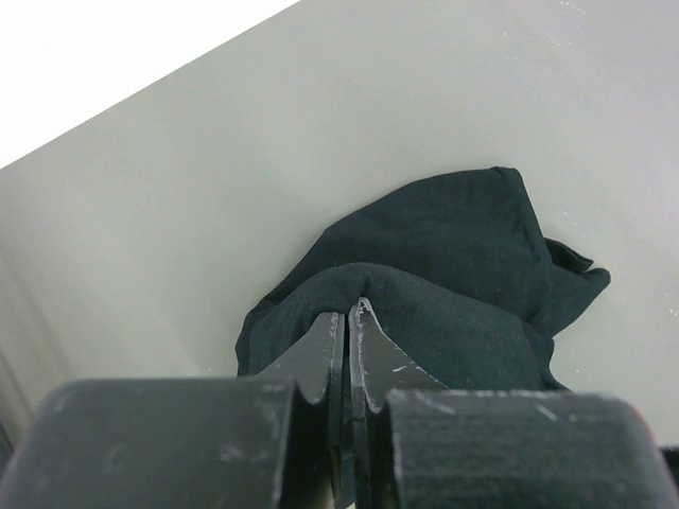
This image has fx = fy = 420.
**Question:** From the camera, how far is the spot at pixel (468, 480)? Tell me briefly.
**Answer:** 2.9 cm, roughly.

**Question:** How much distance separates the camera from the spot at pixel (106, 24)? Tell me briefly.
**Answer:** Looks like 32.0 cm.

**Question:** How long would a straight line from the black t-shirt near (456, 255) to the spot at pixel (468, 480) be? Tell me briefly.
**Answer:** Best guess: 32.7 cm.

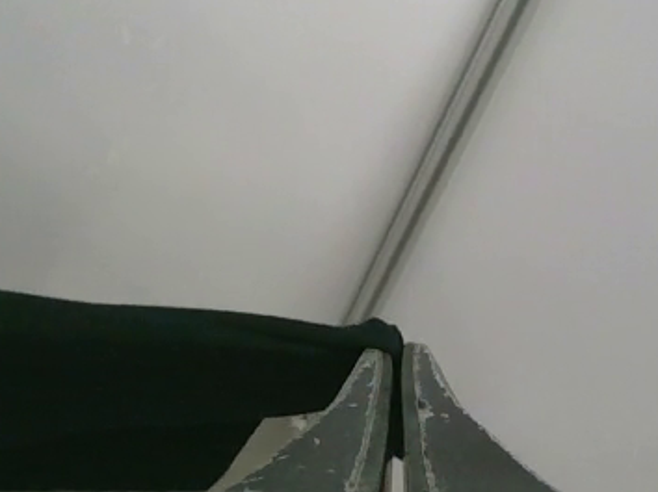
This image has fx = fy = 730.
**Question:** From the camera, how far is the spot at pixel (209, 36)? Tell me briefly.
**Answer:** 65.8 cm, roughly.

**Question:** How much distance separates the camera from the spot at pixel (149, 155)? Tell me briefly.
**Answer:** Looks like 72.6 cm.

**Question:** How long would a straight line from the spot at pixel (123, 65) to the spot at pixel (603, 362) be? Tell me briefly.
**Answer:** Best guess: 47.7 cm.

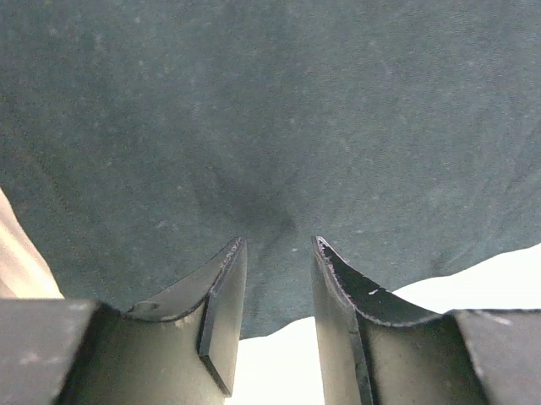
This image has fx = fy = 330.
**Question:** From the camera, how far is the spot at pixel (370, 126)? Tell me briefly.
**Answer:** 15.0 cm, roughly.

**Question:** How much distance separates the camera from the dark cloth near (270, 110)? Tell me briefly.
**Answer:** Looks like 14.4 cm.

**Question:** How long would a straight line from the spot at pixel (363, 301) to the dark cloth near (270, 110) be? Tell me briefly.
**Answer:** Best guess: 9.4 cm.

